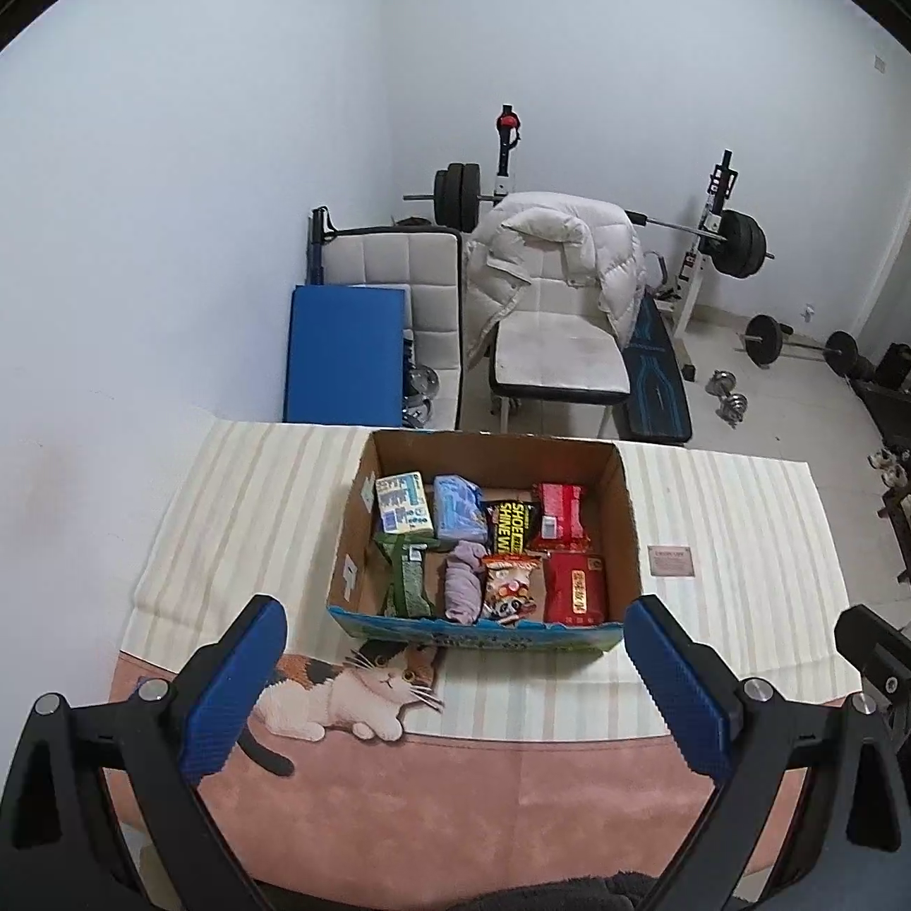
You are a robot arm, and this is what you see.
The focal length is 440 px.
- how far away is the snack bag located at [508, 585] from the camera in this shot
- 47.7 cm
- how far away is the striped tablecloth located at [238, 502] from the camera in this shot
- 61.0 cm
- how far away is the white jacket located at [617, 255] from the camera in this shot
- 115.8 cm
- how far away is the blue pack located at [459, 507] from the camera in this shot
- 55.4 cm
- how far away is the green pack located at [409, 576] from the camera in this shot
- 47.9 cm
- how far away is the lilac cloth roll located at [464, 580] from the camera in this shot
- 49.3 cm
